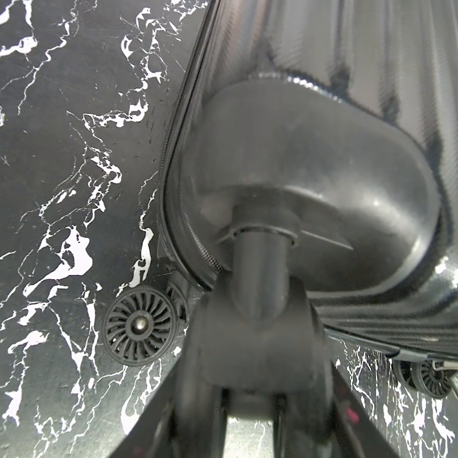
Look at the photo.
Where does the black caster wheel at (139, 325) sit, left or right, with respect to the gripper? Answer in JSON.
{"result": "left"}
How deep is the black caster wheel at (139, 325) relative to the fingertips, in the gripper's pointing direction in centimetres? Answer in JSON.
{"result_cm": 9.9}
